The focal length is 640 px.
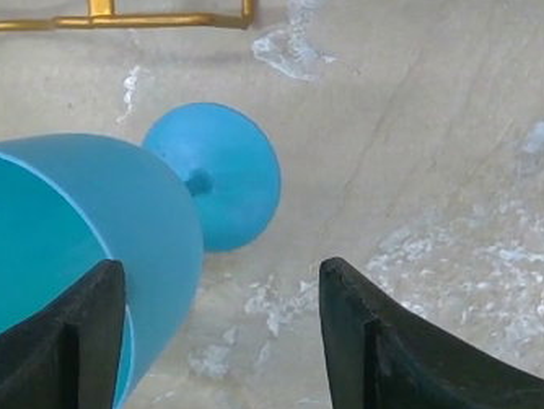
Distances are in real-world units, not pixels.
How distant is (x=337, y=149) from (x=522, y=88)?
0.265ft

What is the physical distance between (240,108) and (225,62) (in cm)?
2.2

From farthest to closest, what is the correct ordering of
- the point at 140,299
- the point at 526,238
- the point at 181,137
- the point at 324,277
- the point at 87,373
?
the point at 181,137
the point at 526,238
the point at 140,299
the point at 324,277
the point at 87,373

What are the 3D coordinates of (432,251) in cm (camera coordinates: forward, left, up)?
(29.8, -7.3, -2.1)

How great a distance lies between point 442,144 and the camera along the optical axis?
0.935 ft

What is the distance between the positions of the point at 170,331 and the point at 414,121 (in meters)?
0.155

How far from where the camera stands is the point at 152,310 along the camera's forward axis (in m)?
0.167

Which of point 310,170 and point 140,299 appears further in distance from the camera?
point 310,170

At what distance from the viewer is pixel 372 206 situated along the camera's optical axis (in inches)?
11.79

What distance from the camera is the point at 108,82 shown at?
1.042 ft

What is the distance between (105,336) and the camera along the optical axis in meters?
0.119

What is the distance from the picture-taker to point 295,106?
29.7 cm

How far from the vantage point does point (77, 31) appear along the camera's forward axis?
12.40 inches

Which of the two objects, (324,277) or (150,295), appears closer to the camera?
(324,277)

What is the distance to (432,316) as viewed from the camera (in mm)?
305

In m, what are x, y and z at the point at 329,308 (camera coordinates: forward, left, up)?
(0.129, -0.011, -0.021)

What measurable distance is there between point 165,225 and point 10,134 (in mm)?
198

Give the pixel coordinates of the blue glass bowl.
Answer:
(36, 251)
